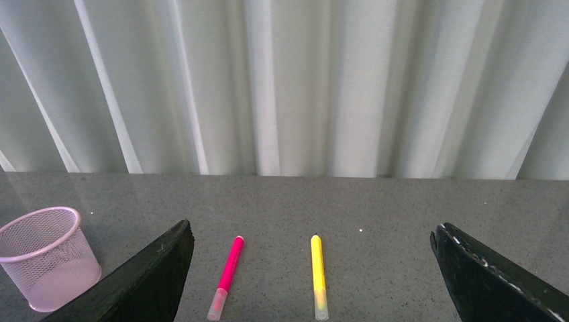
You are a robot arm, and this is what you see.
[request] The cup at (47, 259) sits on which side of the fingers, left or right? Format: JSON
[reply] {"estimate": "left"}
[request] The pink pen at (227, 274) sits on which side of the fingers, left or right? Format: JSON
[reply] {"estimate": "left"}
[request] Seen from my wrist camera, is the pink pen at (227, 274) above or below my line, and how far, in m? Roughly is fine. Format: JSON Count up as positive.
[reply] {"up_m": -0.26}
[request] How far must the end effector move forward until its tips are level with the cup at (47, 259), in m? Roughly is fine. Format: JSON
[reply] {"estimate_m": 0.16}
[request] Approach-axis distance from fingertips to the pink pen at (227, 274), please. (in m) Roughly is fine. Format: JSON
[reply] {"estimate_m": 0.20}
